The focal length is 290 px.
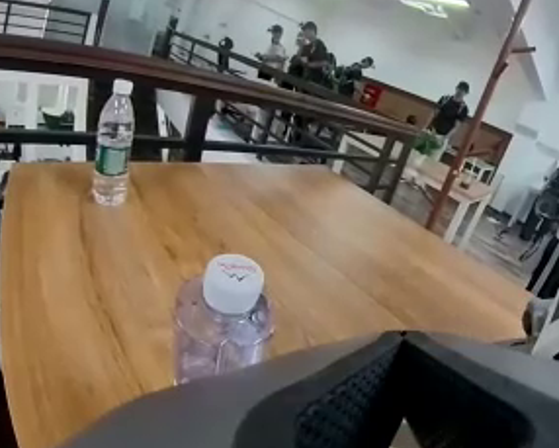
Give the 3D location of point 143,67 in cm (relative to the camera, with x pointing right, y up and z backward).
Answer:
(-39.9, 40.5, -78.5)

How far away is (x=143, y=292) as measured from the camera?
452 millimetres

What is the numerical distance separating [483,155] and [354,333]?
4.586m

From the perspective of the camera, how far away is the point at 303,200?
0.860 m

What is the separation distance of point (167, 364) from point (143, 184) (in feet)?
1.485

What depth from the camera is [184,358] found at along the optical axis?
192mm

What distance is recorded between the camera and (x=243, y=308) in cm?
17.8

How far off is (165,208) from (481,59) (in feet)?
15.975

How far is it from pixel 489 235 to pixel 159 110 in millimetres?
5670

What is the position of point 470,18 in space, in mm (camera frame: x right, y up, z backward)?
(2739, 3313, -3306)

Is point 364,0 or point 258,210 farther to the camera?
point 364,0

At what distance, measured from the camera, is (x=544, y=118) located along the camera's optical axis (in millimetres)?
2923

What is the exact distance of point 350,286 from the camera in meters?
0.567

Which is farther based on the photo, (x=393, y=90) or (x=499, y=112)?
(x=393, y=90)

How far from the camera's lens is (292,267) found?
58.3cm

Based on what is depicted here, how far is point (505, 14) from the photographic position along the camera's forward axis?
143.2cm

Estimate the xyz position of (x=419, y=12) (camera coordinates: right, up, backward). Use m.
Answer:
(2.085, 3.633, -3.872)

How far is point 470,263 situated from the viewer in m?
0.749

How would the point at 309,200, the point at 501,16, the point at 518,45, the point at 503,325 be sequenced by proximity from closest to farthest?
the point at 503,325 → the point at 309,200 → the point at 501,16 → the point at 518,45

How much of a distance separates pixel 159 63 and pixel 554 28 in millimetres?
3667

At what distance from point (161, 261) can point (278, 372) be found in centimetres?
47.0

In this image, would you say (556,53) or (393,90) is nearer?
(556,53)

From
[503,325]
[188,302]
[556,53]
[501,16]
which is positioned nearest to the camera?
[188,302]
